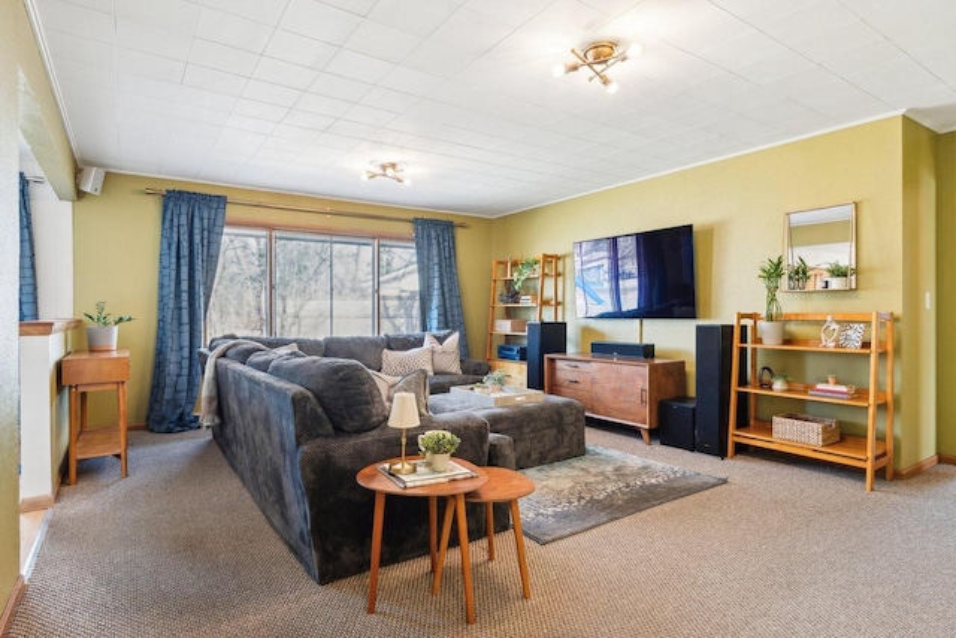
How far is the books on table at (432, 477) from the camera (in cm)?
203.7
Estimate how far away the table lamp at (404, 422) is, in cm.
208.6
